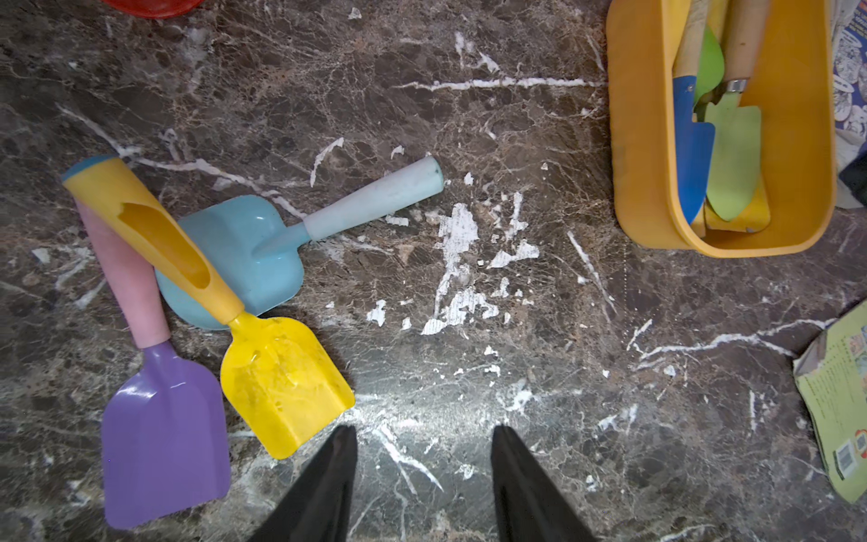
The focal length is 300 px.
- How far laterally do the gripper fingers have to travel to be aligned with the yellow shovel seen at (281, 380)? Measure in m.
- 0.104 meters left
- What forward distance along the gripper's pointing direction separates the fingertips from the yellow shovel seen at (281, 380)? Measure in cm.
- about 10.2 centimeters
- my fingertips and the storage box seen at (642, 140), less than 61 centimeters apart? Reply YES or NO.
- YES
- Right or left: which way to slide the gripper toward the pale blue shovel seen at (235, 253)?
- left
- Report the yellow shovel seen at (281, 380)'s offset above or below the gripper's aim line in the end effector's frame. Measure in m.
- 0.080 meters down
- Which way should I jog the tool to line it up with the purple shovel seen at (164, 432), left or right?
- left
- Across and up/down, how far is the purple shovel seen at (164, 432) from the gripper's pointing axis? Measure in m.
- 0.166 meters left, 0.087 meters down
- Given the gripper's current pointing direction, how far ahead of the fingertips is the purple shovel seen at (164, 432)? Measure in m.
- about 0.067 meters
